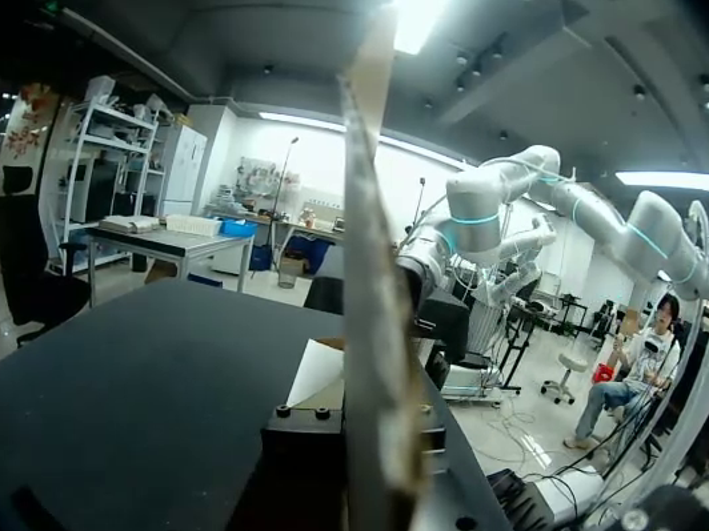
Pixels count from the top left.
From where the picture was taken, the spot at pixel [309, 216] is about 4.479 m away.
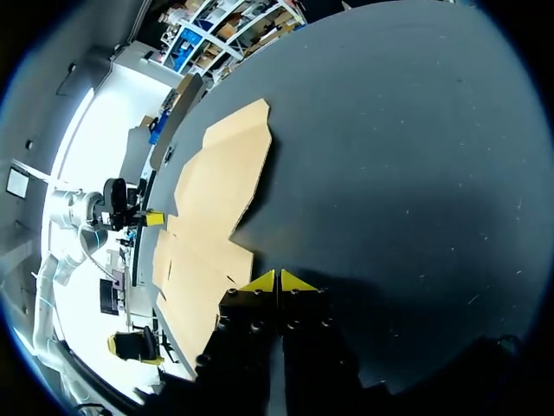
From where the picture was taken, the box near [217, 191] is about 0.225 m away.
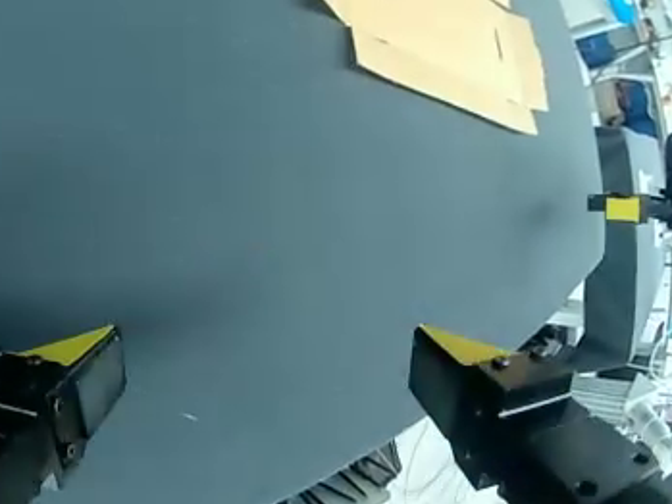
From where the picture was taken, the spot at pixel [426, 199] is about 0.317 m away.
